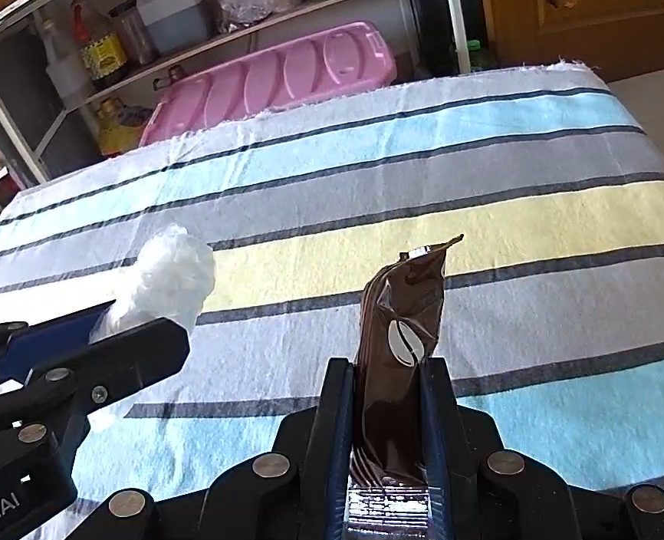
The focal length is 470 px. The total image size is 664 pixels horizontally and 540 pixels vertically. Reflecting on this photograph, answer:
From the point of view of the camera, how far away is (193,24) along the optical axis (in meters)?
1.038

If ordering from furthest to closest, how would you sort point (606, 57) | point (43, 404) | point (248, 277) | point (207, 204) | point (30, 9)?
point (606, 57)
point (30, 9)
point (207, 204)
point (248, 277)
point (43, 404)

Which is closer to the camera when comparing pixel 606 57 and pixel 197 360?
pixel 197 360

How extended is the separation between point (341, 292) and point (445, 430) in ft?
0.434

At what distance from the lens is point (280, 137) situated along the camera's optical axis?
0.336m

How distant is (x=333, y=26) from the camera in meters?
1.140

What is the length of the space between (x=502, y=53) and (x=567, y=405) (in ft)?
3.712

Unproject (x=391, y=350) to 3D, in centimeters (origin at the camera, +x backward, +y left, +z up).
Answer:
(-12.1, -1.5, -2.1)

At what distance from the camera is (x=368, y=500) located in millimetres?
109

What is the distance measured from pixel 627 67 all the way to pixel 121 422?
1.496m

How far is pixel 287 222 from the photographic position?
0.266m

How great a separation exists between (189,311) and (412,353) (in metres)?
0.080

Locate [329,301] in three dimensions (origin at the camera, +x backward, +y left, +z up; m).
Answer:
(-0.216, 0.001, -0.015)

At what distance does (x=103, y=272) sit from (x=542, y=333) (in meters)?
0.263

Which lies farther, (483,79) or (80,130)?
(80,130)

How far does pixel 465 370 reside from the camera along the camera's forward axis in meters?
0.172

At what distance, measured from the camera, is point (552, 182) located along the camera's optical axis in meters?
0.225

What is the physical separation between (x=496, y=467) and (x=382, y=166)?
0.728 ft

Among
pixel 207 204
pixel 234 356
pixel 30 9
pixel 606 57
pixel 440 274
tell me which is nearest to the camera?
pixel 440 274

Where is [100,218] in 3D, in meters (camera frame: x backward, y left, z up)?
(-0.343, 0.186, 0.040)

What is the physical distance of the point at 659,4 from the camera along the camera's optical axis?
0.980 metres

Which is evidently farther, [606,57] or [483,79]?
[606,57]

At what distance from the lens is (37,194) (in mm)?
421
